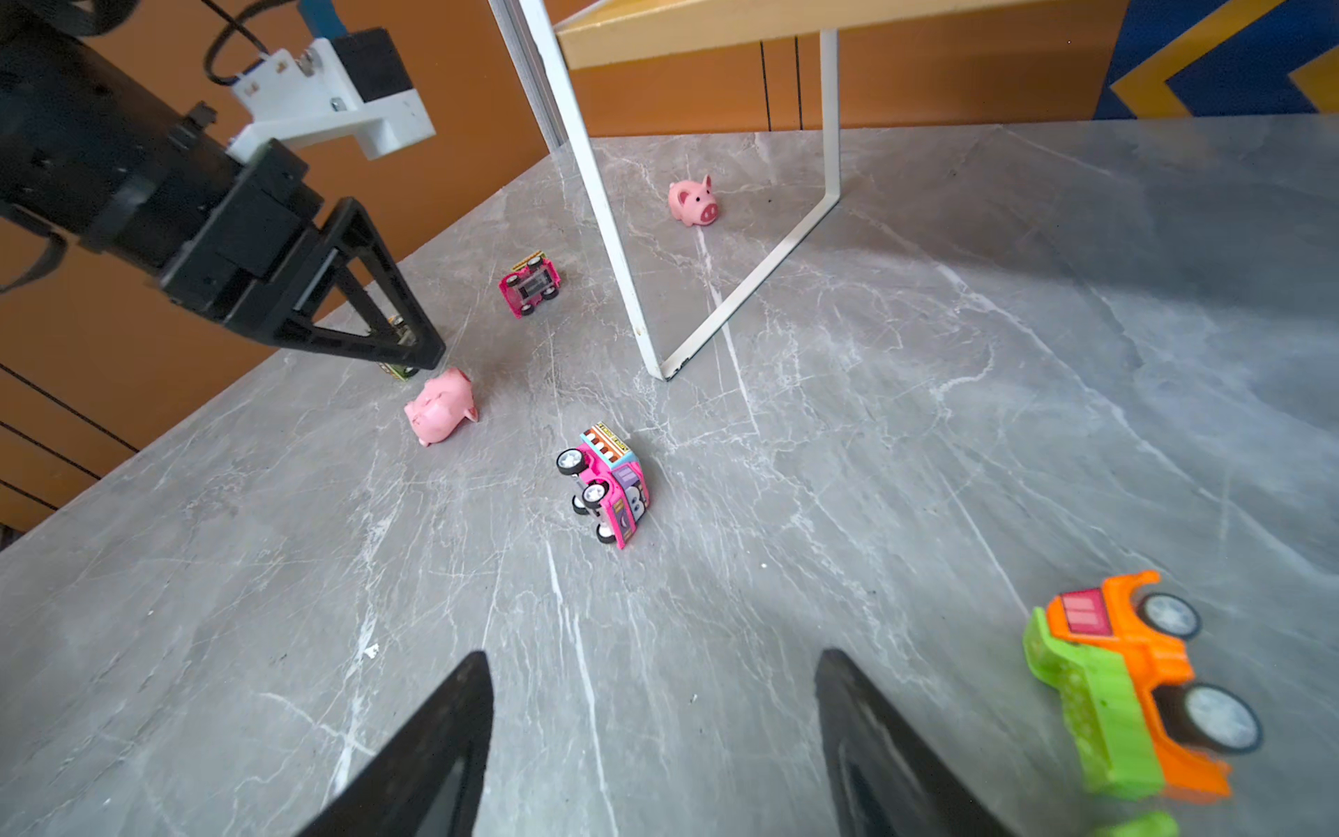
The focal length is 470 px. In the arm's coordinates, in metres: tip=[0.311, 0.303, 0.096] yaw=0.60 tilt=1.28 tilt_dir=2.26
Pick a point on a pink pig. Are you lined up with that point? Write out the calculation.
Pink pig: at (443, 402)
Spot straight below the gripper: (726, 765)
Gap right in the picture ≈ -0.148 m
Gap up in the picture ≈ 0.175 m
Picture right, in the arm's axes = (cos(yaw), sin(yaw)) = (cos(0.60), sin(0.60)) = (0.825, 0.565)
Picture up, in the arm's axes = (-sin(yaw), cos(yaw)) = (-0.565, 0.825)
Move = gap right × picture right + gap up × picture up = -0.148 × (0.825, 0.565) + 0.175 × (-0.565, 0.825) = (-0.221, 0.061) m
Goal = tip + move = (0.311, 0.303) + (-0.221, 0.061) = (0.090, 0.364) m
Length of the move = √((-0.221)² + 0.061²) = 0.229 m
Lined up (within 0.02 m)? 0.229 ≥ 0.02, so no
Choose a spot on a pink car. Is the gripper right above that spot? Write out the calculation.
Pink car: at (602, 463)
Spot straight below the gripper: (726, 765)
Gap right in the picture ≈ -0.040 m
Gap up in the picture ≈ 0.106 m
Picture right, in the arm's axes = (cos(yaw), sin(yaw)) = (cos(0.60), sin(0.60)) = (0.825, 0.565)
Picture up, in the arm's axes = (-sin(yaw), cos(yaw)) = (-0.565, 0.825)
Move = gap right × picture right + gap up × picture up = -0.040 × (0.825, 0.565) + 0.106 × (-0.565, 0.825) = (-0.093, 0.065) m
Goal = tip + move = (0.311, 0.303) + (-0.093, 0.065) = (0.218, 0.368) m
Length of the move = √((-0.093)² + 0.065²) = 0.113 m
Lined up (within 0.02 m)? 0.113 ≥ 0.02, so no
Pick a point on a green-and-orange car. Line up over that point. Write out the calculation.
Green-and-orange car: at (1104, 646)
Spot straight below the gripper: (726, 765)
Gap right in the picture ≈ 0.106 m
Gap up in the picture ≈ 0.013 m
Picture right, in the arm's axes = (cos(yaw), sin(yaw)) = (cos(0.60), sin(0.60)) = (0.825, 0.565)
Picture up, in the arm's axes = (-sin(yaw), cos(yaw)) = (-0.565, 0.825)
Move = gap right × picture right + gap up × picture up = 0.106 × (0.825, 0.565) + 0.013 × (-0.565, 0.825) = (0.080, 0.071) m
Goal = tip + move = (0.311, 0.303) + (0.080, 0.071) = (0.391, 0.374) m
Length of the move = √(0.080² + 0.071²) = 0.107 m
Already lined up (within 0.02 m)? 0.107 ≥ 0.02, so no
